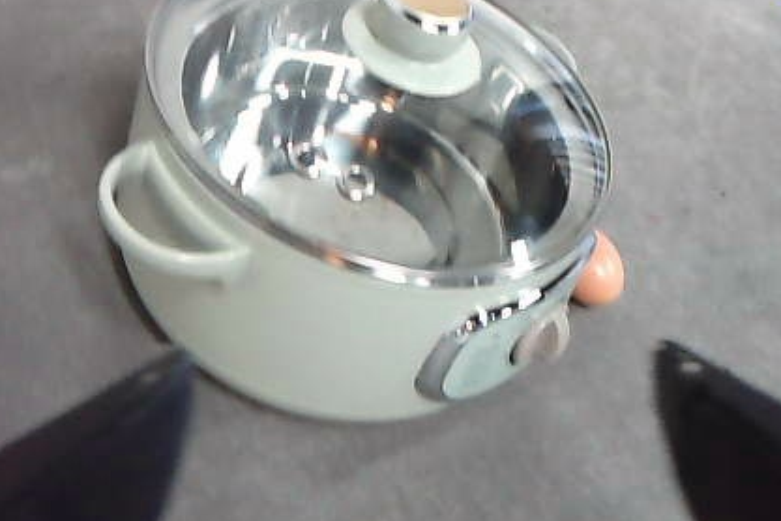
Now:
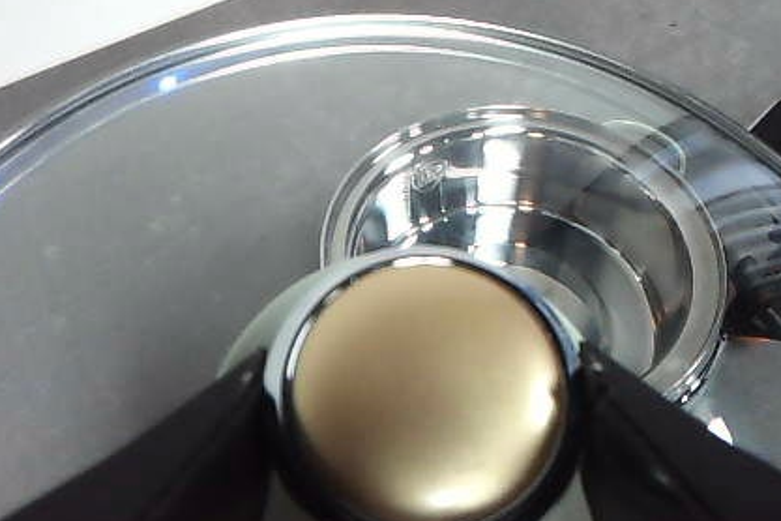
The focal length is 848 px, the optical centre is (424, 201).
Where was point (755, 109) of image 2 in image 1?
[614, 101]
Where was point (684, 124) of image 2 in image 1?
moved
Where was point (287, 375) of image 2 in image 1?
moved
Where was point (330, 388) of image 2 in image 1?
moved
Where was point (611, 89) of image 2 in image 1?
moved
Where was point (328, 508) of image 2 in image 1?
moved
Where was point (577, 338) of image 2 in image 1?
moved
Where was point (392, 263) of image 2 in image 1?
moved
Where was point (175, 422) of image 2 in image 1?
on the gripper
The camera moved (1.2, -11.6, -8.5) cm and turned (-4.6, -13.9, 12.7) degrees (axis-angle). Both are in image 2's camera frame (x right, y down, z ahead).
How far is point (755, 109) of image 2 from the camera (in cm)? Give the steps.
Same point in image 1: (614, 101)
Lens distortion: small
Corrected for the turn = (614, 101) rotated by (4.6, 13.9, -12.7) degrees = (812, -49)
Shift in y = -49 - 109 = -158 px
Pixels from centre = -49 - 201 = -250 px
Depth = (focal length * move down - pixels from centre * move ahead) / shift = (848 * (-11.6) - (-250) * (-8.5)) / (-158) = (-9836.8 - 2125) / (-158) = -11961.8 / (-158) = 75.7 cm
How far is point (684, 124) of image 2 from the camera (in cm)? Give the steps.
Same point in image 1: it moved, so can't triangulate
Depth ~ 23.6 cm
